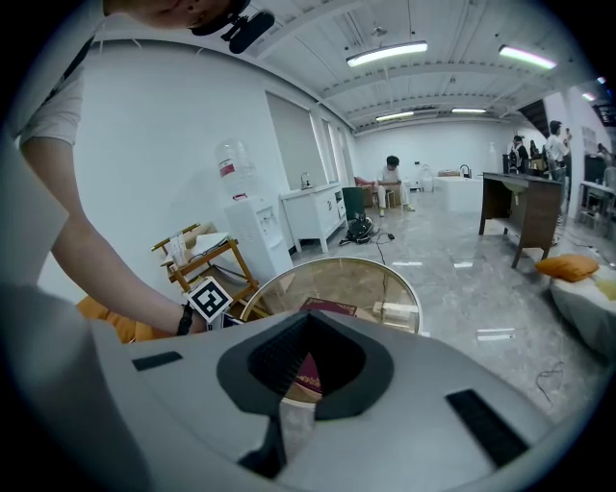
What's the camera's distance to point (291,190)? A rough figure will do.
212 cm.
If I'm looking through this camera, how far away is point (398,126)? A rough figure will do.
395 cm.
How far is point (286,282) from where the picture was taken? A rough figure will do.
69 cm.
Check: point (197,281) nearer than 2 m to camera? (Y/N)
Y.
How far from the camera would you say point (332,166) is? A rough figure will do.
346 cm.
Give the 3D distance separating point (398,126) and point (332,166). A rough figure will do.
344 cm.
